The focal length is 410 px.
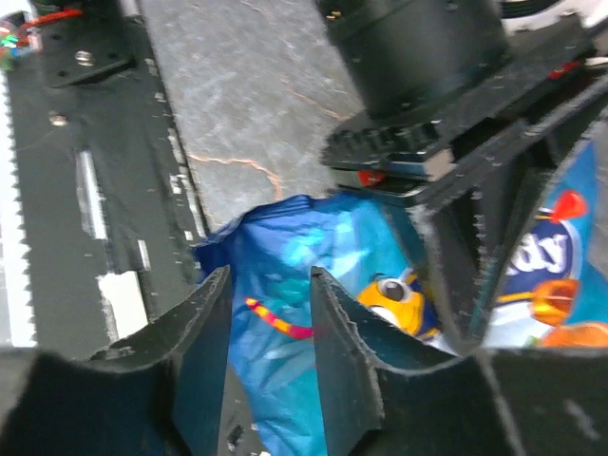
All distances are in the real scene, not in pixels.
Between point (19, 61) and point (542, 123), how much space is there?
0.36 meters

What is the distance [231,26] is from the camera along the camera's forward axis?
0.31 m

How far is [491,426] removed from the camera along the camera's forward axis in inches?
1.35

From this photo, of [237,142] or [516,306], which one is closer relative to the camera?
[516,306]

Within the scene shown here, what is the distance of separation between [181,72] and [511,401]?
31.5 cm

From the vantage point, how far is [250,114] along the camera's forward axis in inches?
11.07

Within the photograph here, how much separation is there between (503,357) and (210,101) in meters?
0.28

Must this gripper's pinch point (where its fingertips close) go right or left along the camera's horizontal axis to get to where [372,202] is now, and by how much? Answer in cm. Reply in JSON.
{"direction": "right", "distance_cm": 3.8}

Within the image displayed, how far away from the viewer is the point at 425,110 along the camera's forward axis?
13.7 cm

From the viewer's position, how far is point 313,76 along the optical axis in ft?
0.95

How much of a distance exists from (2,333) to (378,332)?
24.6 centimetres

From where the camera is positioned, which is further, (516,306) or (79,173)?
(79,173)

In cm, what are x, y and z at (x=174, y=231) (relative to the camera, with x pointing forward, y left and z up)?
(25.2, 8.1, -0.2)

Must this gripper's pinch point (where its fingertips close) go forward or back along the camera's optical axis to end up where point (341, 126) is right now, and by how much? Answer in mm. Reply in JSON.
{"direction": "forward", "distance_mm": 32}

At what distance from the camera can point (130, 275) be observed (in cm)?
24.2

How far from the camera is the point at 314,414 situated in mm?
164

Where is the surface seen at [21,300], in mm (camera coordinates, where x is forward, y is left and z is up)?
(237, 173, -44)

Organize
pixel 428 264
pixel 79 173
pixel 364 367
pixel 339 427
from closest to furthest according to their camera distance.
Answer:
1. pixel 364 367
2. pixel 339 427
3. pixel 428 264
4. pixel 79 173

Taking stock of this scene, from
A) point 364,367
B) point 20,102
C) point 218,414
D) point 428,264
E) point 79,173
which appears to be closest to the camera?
point 364,367

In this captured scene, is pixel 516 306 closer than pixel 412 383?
No

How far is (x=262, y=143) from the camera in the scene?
0.891ft

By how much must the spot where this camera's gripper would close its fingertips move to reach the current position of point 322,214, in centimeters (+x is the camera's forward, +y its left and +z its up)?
(1.5, -2.0, 2.3)

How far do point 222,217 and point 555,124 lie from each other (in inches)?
6.97

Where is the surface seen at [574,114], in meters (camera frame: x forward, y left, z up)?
(0.146, -0.092, 0.039)

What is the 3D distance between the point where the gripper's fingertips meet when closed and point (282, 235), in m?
0.02

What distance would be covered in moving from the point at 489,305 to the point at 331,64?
0.20 meters

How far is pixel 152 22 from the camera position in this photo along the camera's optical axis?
320 millimetres
